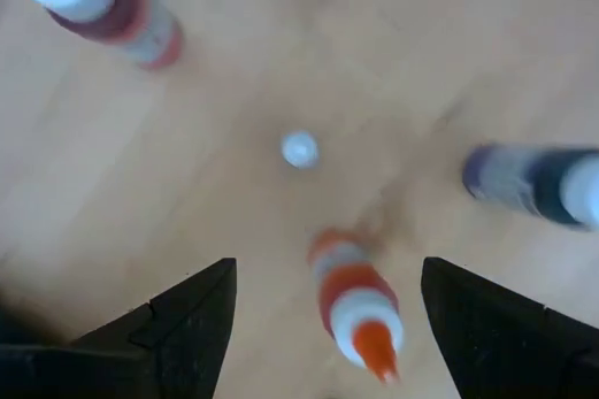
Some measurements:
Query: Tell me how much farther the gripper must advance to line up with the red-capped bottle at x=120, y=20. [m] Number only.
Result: 0.064
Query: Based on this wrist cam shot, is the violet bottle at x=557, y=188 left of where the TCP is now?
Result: nope
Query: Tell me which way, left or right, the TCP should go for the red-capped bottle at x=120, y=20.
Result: left
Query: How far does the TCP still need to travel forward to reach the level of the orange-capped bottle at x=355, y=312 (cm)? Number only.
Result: 3.0
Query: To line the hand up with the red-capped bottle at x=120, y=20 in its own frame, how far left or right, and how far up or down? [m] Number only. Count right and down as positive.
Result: (-0.074, -0.076)
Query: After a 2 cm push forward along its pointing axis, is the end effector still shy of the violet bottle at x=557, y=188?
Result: yep
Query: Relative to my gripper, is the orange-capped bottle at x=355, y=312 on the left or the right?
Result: right
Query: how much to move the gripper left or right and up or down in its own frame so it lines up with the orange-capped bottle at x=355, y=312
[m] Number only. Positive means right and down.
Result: (0.019, 0.034)
